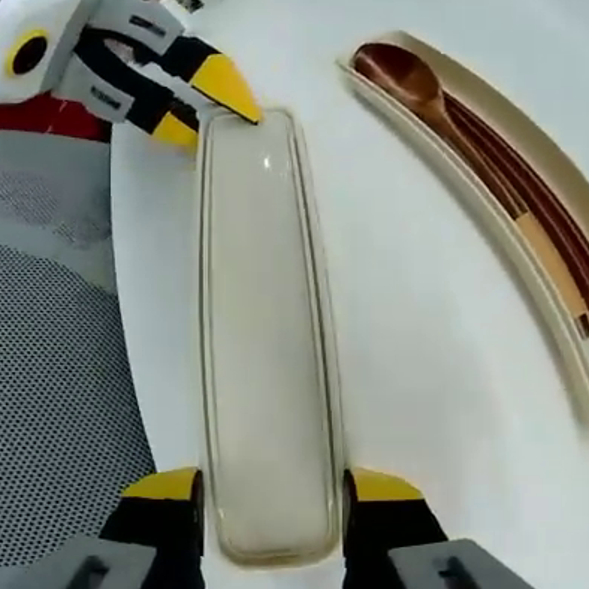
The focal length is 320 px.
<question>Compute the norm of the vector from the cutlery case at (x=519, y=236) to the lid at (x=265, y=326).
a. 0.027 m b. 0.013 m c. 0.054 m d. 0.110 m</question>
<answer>d.</answer>
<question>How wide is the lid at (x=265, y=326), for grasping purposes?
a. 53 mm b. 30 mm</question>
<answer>a.</answer>
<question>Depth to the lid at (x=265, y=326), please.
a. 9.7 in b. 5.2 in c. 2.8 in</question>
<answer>b.</answer>
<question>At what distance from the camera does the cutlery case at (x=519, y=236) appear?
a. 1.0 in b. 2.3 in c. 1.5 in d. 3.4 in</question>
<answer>d.</answer>
